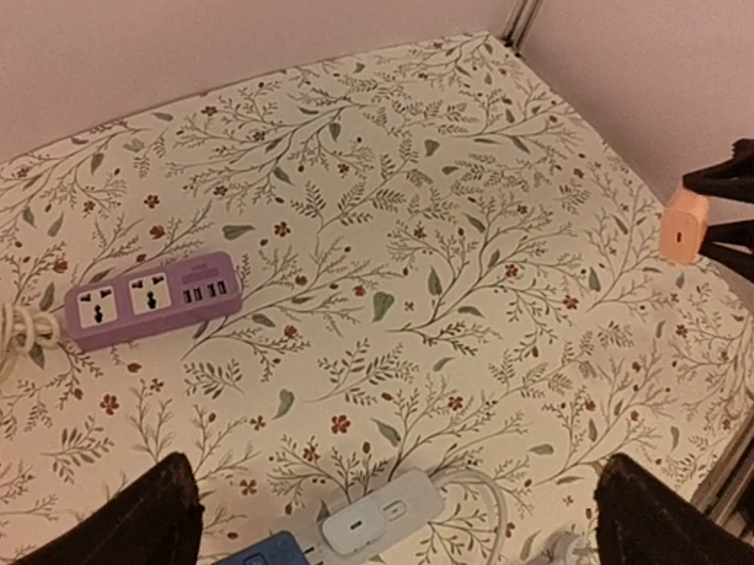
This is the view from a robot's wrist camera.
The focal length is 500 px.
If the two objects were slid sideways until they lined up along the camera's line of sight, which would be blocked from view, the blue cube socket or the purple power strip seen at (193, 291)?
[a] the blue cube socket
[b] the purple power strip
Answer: b
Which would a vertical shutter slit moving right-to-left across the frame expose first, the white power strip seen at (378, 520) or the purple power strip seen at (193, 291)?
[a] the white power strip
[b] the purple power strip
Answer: a
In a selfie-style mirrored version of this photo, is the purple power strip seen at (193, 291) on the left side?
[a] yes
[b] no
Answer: b
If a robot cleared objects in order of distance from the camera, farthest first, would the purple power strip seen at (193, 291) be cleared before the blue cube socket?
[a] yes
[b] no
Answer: a
